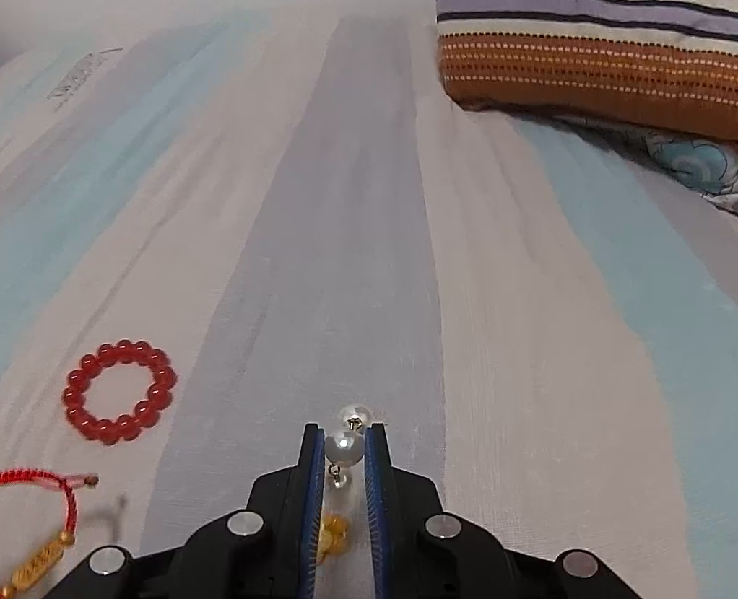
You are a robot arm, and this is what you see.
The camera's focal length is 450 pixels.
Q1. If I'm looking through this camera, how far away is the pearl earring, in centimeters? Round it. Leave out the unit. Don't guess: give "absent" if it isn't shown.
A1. 12

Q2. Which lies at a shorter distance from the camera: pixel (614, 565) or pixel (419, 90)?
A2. pixel (614, 565)

